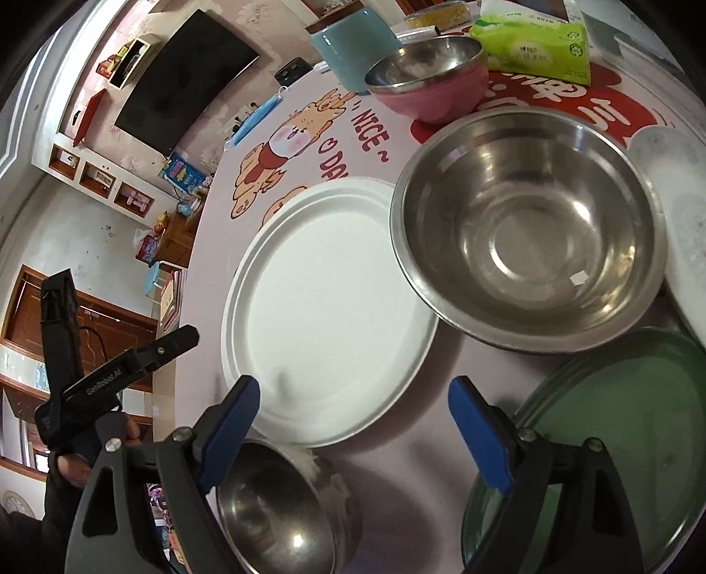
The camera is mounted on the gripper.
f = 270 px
**The big steel bowl at (530, 230) or the large white plate at (327, 309), farther from camera?**
the large white plate

**Hey, which is nearer the camera, the spot at (144, 241) or the spot at (145, 362)?**
the spot at (145, 362)

**Given 3 inches, is the small steel bowl at (278, 508) nearer the camera than that? True or false?**
false

**I'm checking: the spot at (417, 339) further than 13 inches from the camera? True or false?**
false

**Of the spot at (448, 158) and the spot at (258, 118), is the latter farther from the camera? True or false?**
true

